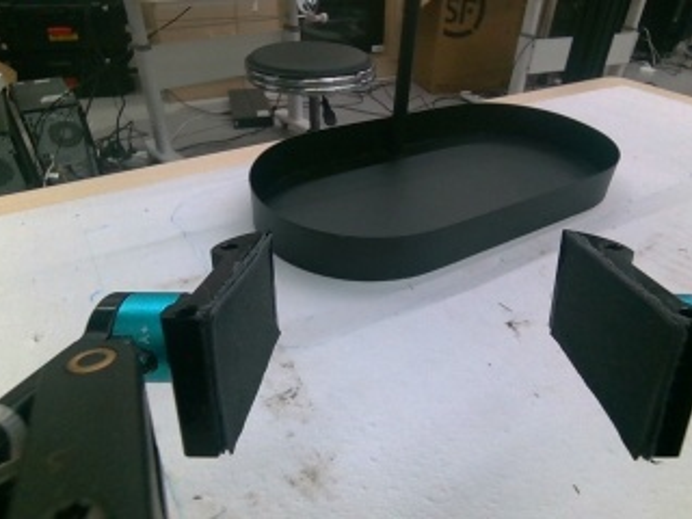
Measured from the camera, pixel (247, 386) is 8.9 cm away.
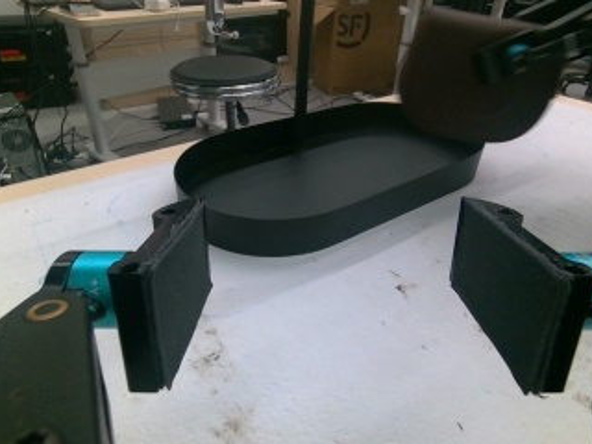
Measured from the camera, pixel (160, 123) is 215.3 cm away.
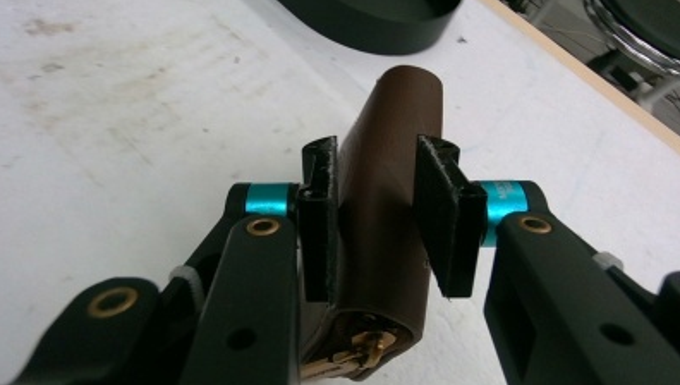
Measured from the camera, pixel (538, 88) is 30.8 cm away.
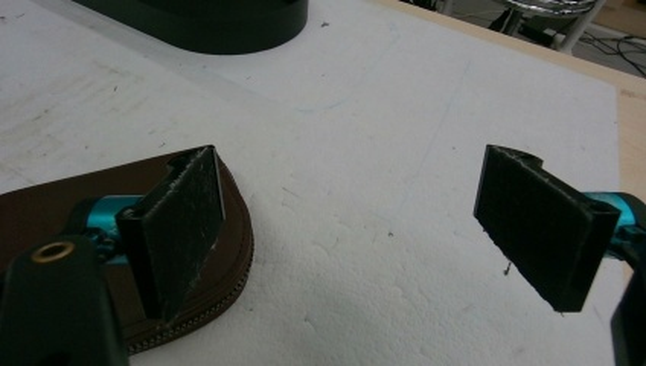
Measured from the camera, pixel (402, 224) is 18.4 cm away.
